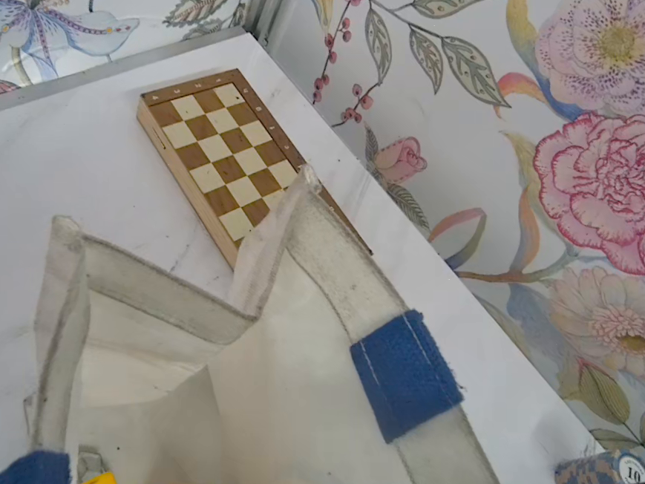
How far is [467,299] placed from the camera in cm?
55.9

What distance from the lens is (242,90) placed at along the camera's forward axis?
52.1 cm

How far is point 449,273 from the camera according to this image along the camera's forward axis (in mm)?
567

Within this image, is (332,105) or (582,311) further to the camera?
(332,105)

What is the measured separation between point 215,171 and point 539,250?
1.123ft

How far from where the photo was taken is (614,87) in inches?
18.25

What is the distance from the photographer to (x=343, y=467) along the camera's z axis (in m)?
0.219

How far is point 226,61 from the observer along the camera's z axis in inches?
22.72

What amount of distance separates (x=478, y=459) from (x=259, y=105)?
40.5cm

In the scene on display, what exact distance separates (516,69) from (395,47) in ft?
0.425

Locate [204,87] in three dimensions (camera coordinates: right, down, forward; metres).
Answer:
(-0.124, -0.149, 0.502)

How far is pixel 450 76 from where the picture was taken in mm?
548

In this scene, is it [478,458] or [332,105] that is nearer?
[478,458]

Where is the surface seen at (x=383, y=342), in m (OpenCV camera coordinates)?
(0.023, 0.038, 0.210)

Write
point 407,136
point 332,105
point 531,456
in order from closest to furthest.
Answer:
1. point 531,456
2. point 407,136
3. point 332,105

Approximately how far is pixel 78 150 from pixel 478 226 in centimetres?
43.1

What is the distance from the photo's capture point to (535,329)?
601mm

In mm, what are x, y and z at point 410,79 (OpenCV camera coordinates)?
(90, -167, 575)

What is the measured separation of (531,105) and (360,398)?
0.388 meters

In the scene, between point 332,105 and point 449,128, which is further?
point 332,105

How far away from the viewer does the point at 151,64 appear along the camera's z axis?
1.728 ft

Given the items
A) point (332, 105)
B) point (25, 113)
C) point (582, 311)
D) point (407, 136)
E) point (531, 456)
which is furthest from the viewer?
point (332, 105)

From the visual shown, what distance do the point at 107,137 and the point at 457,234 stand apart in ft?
1.318
